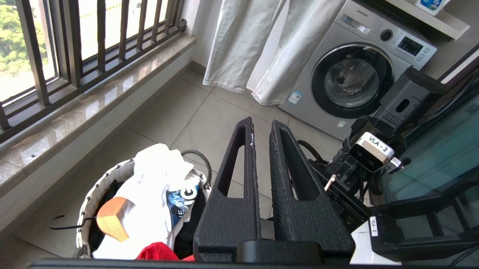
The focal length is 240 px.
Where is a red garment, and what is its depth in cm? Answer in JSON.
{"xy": [157, 251], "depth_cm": 54.9}
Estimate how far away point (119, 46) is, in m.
0.991
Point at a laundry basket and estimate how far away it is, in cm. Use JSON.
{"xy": [118, 173], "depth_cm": 71.1}
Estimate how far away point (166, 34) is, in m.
1.303
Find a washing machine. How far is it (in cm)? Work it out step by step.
Pixel: (369, 48)
Edges: (324, 131), (394, 21)
Span in the image = √((394 − 324)² + (131 − 21)²) = 130 px
Physical span ≈ 77.7 cm
Depth = focal length × physical span ÷ span in the image = 240 × 77.7 ÷ 130 = 143.4 cm
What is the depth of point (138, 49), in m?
1.120
